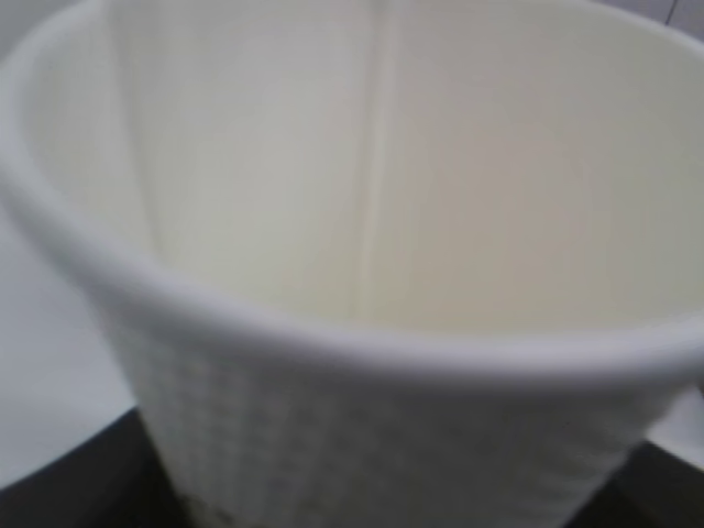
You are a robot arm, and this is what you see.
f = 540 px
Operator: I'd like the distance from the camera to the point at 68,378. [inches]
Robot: Around 9.2 in.
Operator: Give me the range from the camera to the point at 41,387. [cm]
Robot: The camera is 22.7 cm from the point at 41,387.
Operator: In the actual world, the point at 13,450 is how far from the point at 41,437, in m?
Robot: Straight line: 0.010 m.
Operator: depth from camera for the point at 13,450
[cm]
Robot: Roughly 20.2 cm from the viewpoint.
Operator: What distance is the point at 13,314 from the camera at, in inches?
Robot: Approximately 10.0 in.
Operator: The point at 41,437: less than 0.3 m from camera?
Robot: yep
